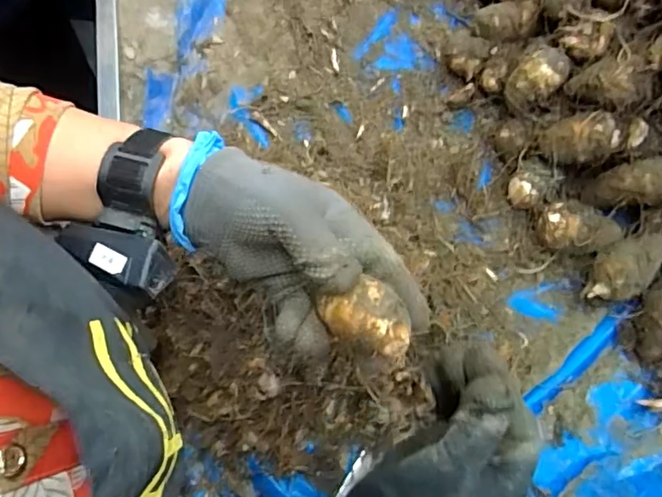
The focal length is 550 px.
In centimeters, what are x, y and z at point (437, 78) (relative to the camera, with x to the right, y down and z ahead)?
(10.7, -17.0, 55.2)

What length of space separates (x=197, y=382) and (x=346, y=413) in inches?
4.74

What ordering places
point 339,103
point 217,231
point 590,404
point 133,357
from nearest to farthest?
point 133,357 → point 217,231 → point 590,404 → point 339,103

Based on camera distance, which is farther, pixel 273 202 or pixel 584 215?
pixel 584 215

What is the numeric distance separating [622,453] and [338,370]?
9.64 inches

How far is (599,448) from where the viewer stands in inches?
17.88

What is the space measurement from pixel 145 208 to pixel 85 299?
0.078 metres

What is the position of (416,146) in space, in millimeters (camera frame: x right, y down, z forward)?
(80, -96, 519)

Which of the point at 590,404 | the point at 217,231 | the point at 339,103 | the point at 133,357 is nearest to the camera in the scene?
the point at 133,357

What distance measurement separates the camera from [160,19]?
1.831ft

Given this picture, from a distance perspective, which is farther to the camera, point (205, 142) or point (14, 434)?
point (205, 142)

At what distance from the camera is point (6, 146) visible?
0.314 m

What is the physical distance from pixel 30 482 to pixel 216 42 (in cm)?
44.5

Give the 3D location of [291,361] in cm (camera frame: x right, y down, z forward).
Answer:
(-3.1, 8.9, 42.8)

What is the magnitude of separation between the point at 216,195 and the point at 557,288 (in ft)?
1.083

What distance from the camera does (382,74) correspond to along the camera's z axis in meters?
0.551

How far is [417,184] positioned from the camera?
19.77 inches

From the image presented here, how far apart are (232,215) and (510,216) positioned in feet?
0.984

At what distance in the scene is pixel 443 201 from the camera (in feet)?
1.677

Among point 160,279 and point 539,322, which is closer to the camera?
point 160,279

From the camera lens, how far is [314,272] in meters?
0.288

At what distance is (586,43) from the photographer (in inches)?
18.02

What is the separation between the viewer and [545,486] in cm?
43.7
